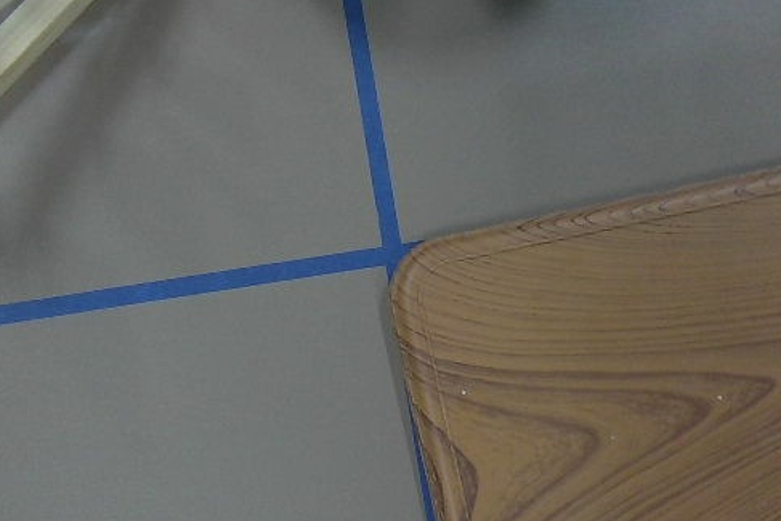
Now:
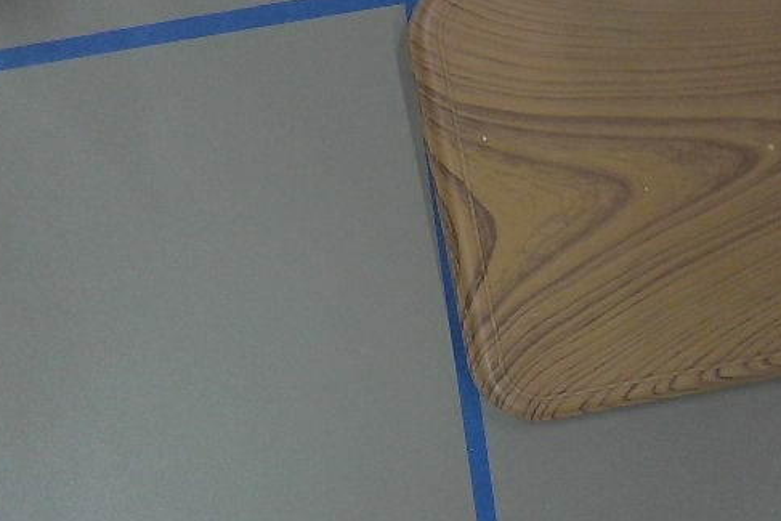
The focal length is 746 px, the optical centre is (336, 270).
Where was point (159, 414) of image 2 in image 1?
out of view
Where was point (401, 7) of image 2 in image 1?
[383, 269]
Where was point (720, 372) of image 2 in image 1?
out of view
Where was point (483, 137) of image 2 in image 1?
[462, 390]
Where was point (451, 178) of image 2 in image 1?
[434, 429]
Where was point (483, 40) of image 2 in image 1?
[458, 303]
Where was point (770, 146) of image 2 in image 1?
[719, 397]
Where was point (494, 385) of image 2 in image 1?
out of view
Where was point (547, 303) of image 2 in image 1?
out of view
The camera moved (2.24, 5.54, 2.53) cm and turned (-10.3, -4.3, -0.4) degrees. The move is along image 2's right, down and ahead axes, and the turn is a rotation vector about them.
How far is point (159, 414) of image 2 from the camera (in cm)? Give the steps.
In image 1: out of view, so can't triangulate
Depth by eye ≈ 37.7 cm
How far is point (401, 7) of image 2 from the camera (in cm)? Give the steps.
In image 1: (383, 269)
Lens distortion: small
Without the rotation = (383, 269) rotated by (10.3, 4.3, 0.4) degrees = (441, 133)
Disparity in y = 133 − 7 = 126 px
Pixels from centre = 133 − 270 = -137 px
Depth = (focal length × move down − pixels from centre × move ahead) / disparity = (746 × 5.54 − (-137) × 2.53) / 126 = (4132.84 − (-346.61)) / 126 = 4479.45 / 126 = 35.6 cm
